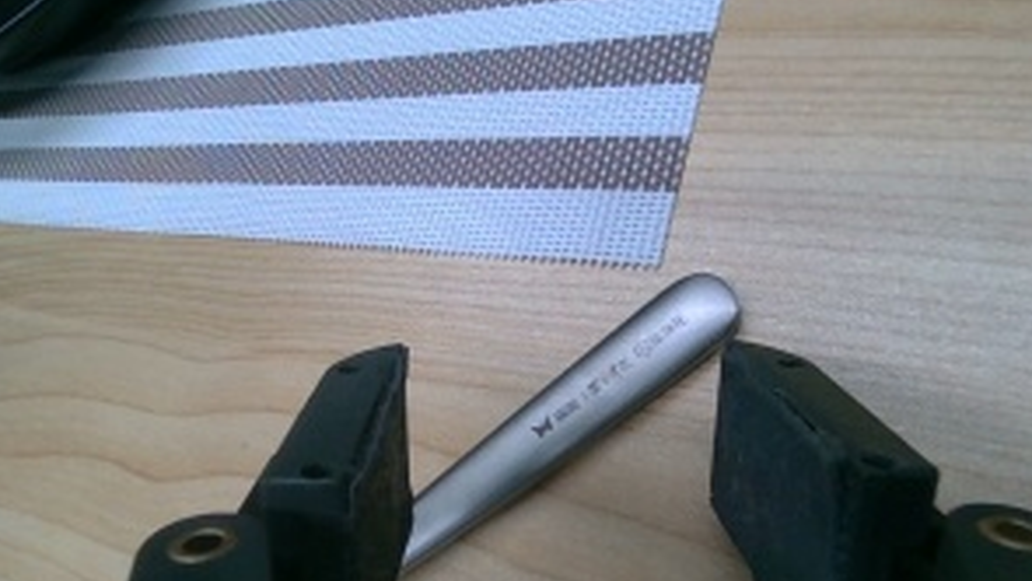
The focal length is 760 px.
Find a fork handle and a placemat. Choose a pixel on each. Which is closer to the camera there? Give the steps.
Fork handle: pixel (585, 411), depth ≈ 12.1 cm
Placemat: pixel (463, 141), depth ≈ 15.9 cm
Compare the depths: 12.1 < 15.9
Answer: fork handle
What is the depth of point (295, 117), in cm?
18.4
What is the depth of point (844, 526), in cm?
6.7
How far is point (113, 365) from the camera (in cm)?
18.1
